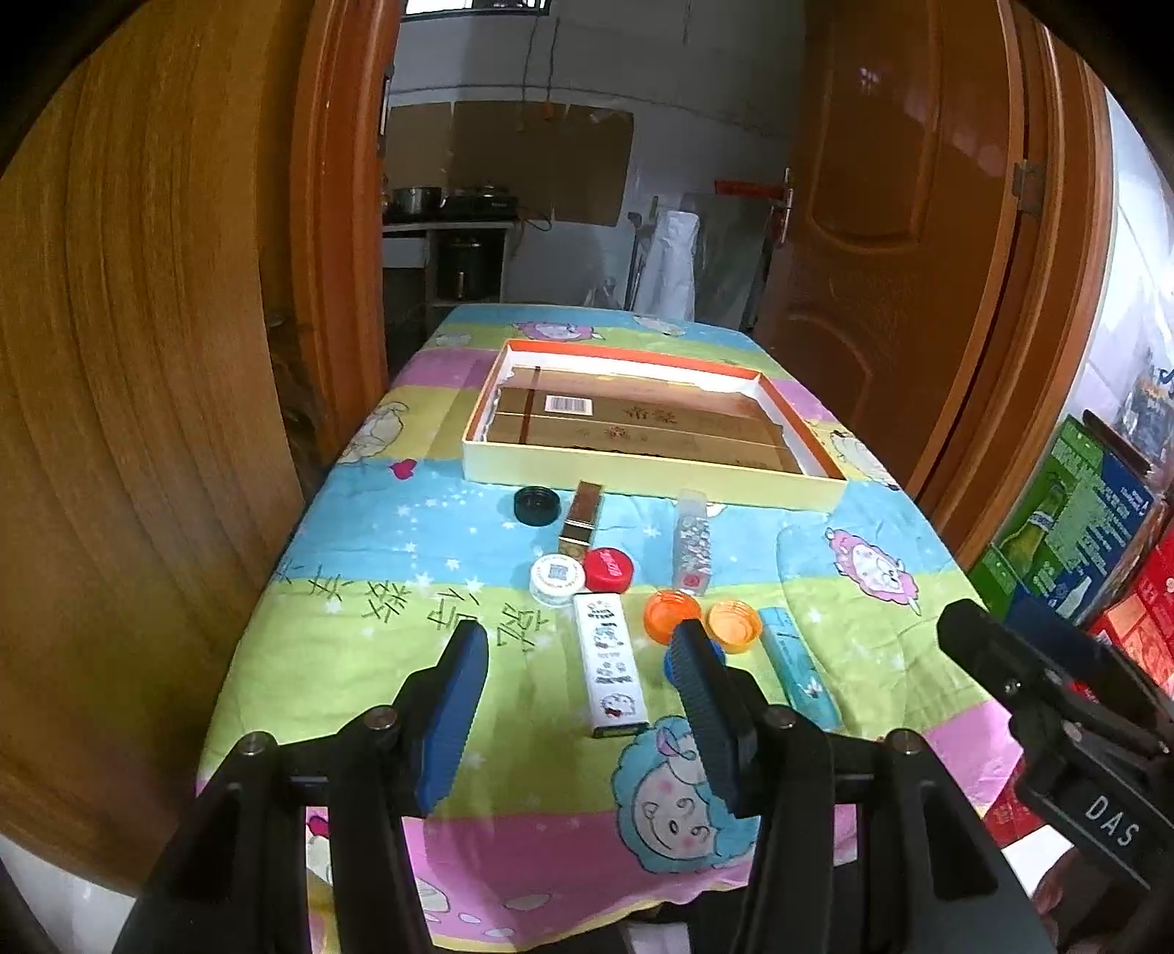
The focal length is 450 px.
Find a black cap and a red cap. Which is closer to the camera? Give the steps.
Black cap: pixel (536, 505), depth ≈ 28.8 cm
Red cap: pixel (608, 568), depth ≈ 25.3 cm
Comparison: 25.3 < 28.8
Closer to the camera: red cap
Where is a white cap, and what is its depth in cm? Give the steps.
Location: (557, 577)
Opposite edges: (529, 580), (585, 580)
Span in the image = 585 - 529 = 56 px
Physical span ≈ 3.0 cm
Depth = focal length * physical span / span in the image = 450 * 3.0 / 56 = 24.1 cm
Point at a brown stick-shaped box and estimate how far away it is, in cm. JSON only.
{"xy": [581, 516], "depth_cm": 27.6}
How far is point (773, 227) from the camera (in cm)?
109.2
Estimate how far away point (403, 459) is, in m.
0.33
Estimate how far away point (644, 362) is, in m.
0.49
